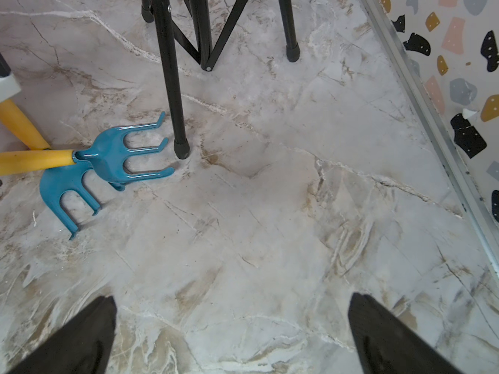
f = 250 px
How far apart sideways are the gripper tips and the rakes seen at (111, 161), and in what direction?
Something like 14.9 cm left.
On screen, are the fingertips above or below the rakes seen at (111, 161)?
In the shot, the fingertips are below the rakes seen at (111, 161).
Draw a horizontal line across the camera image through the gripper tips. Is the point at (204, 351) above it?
No.
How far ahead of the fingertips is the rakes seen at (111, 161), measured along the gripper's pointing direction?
About 20.3 cm.
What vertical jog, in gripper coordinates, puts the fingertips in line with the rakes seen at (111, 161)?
Go 3.9 cm down.
